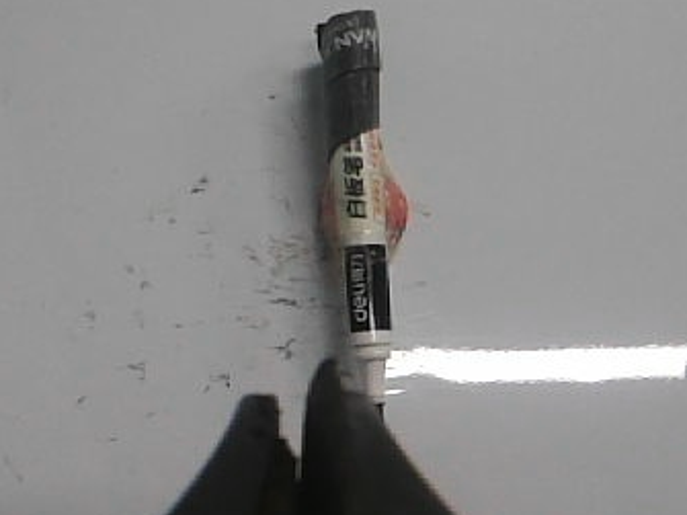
1. Not the pixel distance, the real one: how far is the whiteboard located at <677, 97> from the white marker pen located at <364, 200> in cm? Just the number.
12.5
2. The spot at pixel <288, 183> is how far from the spot at pixel <487, 58> in cm? Just the number.
8.5
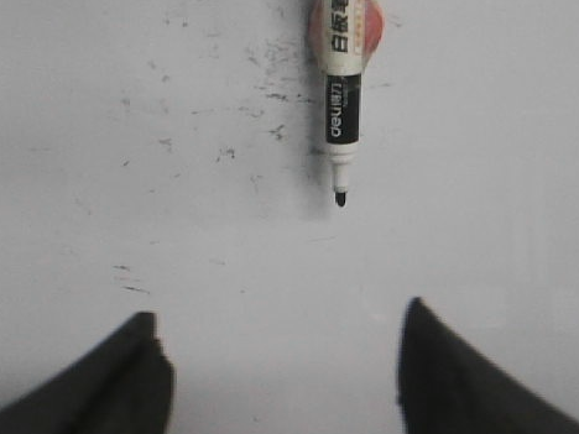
3. Not the pixel distance, the real one: how far is the board located at <511, 135> from the white marker pen located at <343, 73> in cm? Just the number.
8.9
4. The spot at pixel <132, 80> is how far from the spot at pixel <369, 132> in cm? Just the number.
10.5
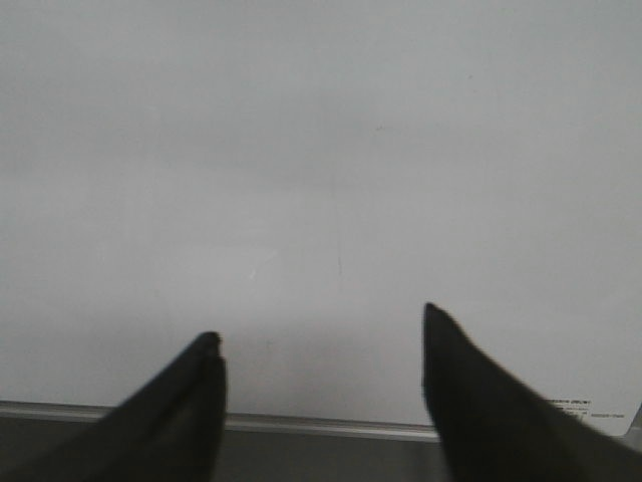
5. Not the pixel distance, the real one: how far is the small printed label located at <583, 406> from the spot at pixel <410, 138> in cm? Just the number.
26.0
6. The board located at <321, 152> is how far from the spot at pixel <163, 125> in cm? Just the number.
9.3
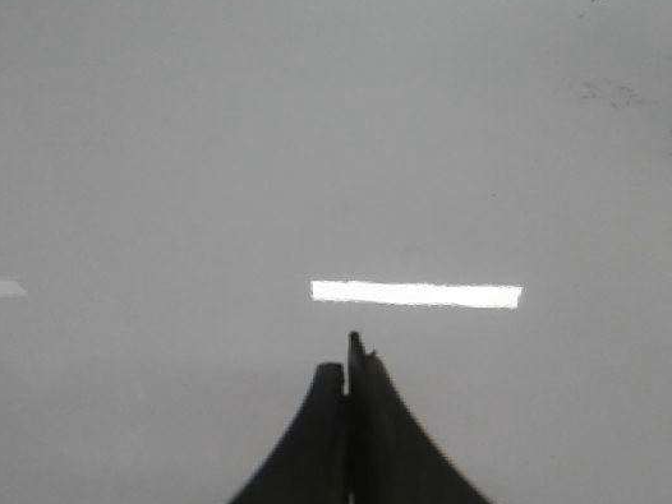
7. Not the pixel distance, the real one: how far is the bare whiteboard located at <129, 137> from the spot at pixel <100, 180> in cm? Just the number.
2.9
8. The spot at pixel <562, 384> is how far from the spot at pixel <558, 462> in cm? Just the number.
3.8
